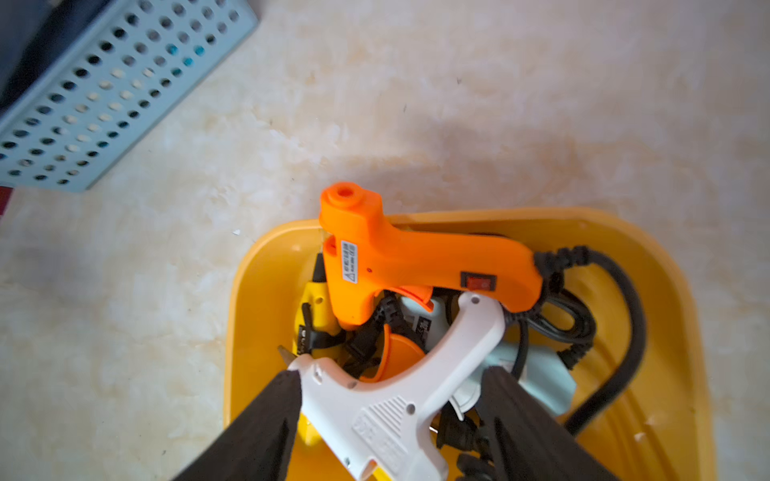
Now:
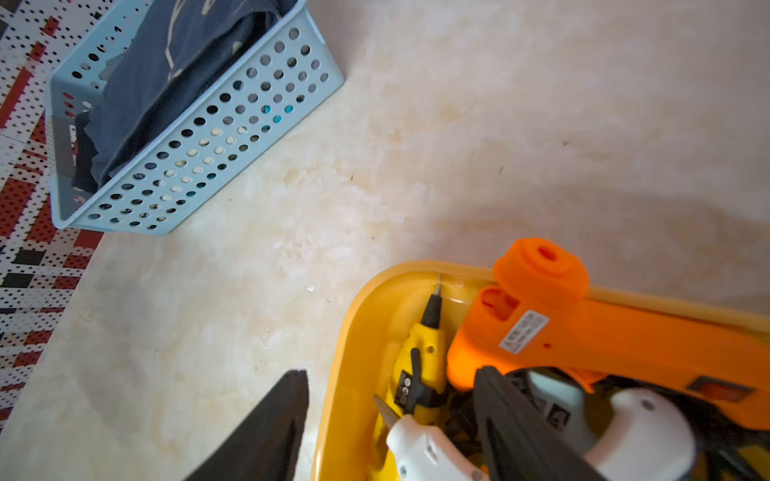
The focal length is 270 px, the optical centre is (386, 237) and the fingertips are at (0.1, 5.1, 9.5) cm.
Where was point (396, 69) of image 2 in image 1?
[309, 10]
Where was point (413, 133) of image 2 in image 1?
[327, 75]
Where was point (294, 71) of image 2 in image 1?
[196, 7]
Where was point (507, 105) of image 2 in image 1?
[411, 45]
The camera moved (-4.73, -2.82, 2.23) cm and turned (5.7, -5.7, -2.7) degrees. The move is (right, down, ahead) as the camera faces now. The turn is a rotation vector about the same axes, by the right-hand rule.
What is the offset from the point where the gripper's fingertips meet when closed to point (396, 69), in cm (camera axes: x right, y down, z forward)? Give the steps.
In image 1: (309, 10)
Lens distortion: small
With the camera's turn undone = (309, 10) rotated by (-5.7, 5.7, 2.7) degrees = (351, 54)
Shift in x = 351 − 396 = -45 px
Pixels from centre = 351 − 386 = -35 px
Depth = (focal length × move right − pixels from centre × move ahead) / shift = (270 × (-4.73) − (-35) × 2.23) / (-45) = (-1277.1 − (-78.05)) / (-45) = -1199.05 / (-45) = 26.6 cm
Right of the camera ≈ 1.0 cm
Down from the camera ≈ -15.4 cm
Offset = (right, down, depth) − fingertips = (1.0, -15.4, 26.6) − (0.1, 5.1, 9.5) = (0.9, -20.5, 17.1) cm
Between the fingers? no
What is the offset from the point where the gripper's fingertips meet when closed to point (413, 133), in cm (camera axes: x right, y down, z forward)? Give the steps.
In image 1: (327, 75)
Lens distortion: small
With the camera's turn undone = (327, 75) rotated by (-5.7, 5.7, 2.7) degrees = (363, 110)
Shift in x = 363 − 413 = -50 px
Pixels from centre = 363 − 386 = -23 px
Depth = (focal length × move right − pixels from centre × move ahead) / shift = (270 × (-4.73) − (-23) × 2.23) / (-50) = (-1277.1 − (-51.29)) / (-50) = -1225.81 / (-50) = 24.5 cm
Right of the camera ≈ 2.5 cm
Down from the camera ≈ -8.9 cm
Offset = (right, down, depth) − fingertips = (2.5, -8.9, 24.5) − (0.1, 5.1, 9.5) = (2.4, -14.0, 15.0) cm
Between the fingers? no
